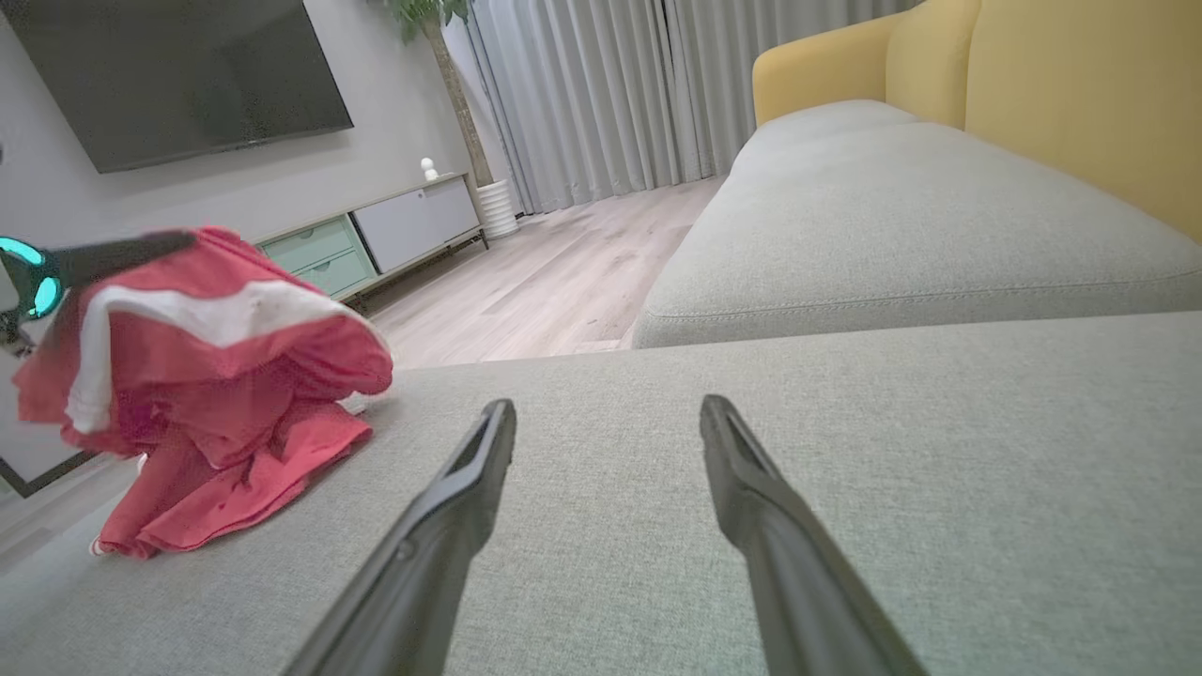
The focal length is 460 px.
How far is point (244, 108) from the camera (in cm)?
198.5
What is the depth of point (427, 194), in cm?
259.0
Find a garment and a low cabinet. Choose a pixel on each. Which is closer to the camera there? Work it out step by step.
Garment: at (208, 376), depth ≈ 30.6 cm
Low cabinet: at (394, 236), depth ≈ 237.4 cm
Compare the depths: 30.6 < 237.4
Closer: garment
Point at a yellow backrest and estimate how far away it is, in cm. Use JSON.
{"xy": [1080, 85], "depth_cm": 61.4}
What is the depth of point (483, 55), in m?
3.437
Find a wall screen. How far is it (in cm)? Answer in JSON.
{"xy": [179, 75], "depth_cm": 175.8}
